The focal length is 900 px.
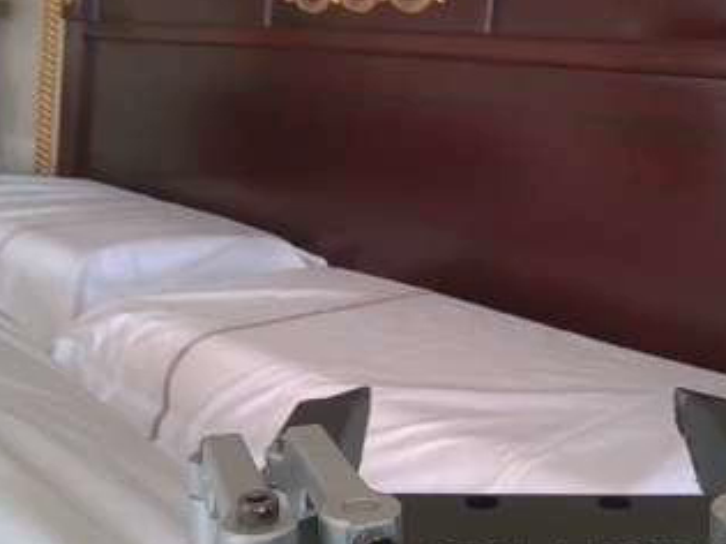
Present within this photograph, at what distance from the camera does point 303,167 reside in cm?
140.0

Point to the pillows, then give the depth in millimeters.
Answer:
[54, 245], 1233 millimeters

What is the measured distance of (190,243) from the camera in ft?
4.226

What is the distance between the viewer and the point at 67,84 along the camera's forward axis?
1947 mm

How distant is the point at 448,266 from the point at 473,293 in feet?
0.179

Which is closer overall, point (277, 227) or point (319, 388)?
point (319, 388)

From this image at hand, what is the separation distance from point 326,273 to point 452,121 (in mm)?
256

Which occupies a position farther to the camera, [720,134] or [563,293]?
[563,293]

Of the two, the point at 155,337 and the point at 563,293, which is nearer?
the point at 155,337

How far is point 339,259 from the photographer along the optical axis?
1347 mm

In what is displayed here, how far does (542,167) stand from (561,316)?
0.179m

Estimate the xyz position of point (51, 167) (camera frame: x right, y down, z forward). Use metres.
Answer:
(-0.674, -0.234, 2.061)

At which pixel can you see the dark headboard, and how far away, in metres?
(678, 134), 0.908 metres

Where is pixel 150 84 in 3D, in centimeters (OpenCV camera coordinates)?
(-39.3, -35.4, 173.2)

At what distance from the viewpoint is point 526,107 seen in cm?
106.1

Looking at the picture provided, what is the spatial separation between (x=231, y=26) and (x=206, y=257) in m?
0.458

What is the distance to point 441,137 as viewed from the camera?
3.841ft

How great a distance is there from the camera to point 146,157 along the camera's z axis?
1763 millimetres

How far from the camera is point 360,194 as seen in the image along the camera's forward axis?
130.1 centimetres
